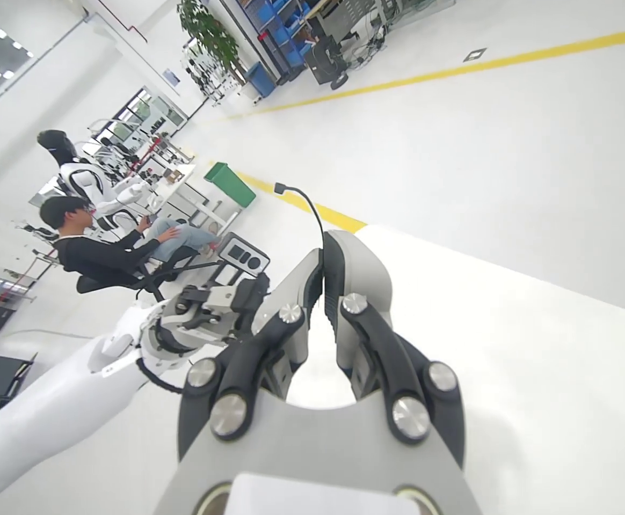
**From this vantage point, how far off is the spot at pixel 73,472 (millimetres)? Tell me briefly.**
Along the camera's viewing axis, the spot at pixel 73,472 is 1862 millimetres out.

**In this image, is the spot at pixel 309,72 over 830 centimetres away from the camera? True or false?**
false

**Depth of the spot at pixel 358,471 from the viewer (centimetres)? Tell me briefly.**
From where the picture was taken, the spot at pixel 358,471 is about 5.3 centimetres away.

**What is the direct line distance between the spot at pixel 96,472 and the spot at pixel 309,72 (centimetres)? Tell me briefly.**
The distance from the spot at pixel 96,472 to the spot at pixel 309,72 is 537.9 centimetres.

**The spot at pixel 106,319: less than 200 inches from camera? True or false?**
true

